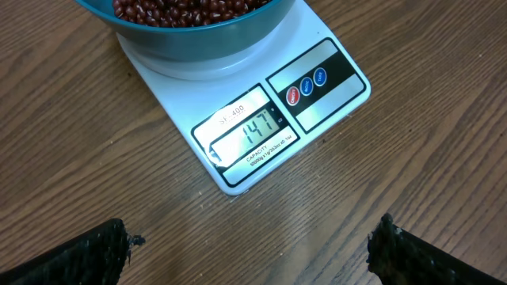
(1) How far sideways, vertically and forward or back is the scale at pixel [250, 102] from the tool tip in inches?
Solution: 0 to the left, 0 up, 5 forward
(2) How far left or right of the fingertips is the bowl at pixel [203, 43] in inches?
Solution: 1 to the left
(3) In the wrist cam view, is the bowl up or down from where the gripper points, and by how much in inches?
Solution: 2 up
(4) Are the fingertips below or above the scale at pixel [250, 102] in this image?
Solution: below
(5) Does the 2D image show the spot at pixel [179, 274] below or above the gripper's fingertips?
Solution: below
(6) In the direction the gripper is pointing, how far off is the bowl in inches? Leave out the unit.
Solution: 3
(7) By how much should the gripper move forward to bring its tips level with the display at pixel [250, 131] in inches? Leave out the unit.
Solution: 5
